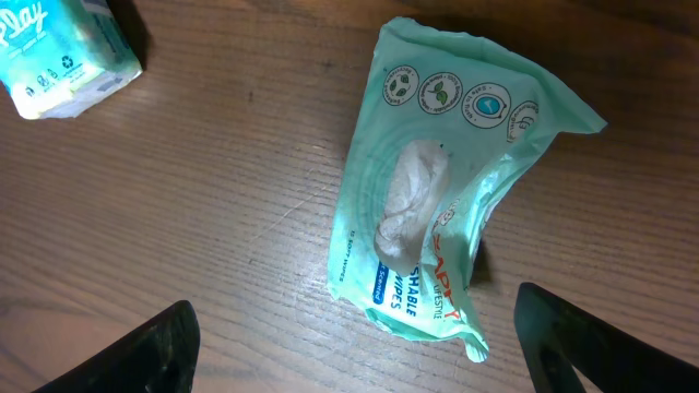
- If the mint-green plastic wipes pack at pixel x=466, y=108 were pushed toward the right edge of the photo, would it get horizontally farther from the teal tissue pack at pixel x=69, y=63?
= yes
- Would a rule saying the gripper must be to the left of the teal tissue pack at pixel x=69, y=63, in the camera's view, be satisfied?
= no
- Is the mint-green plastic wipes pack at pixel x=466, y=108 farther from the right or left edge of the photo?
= left
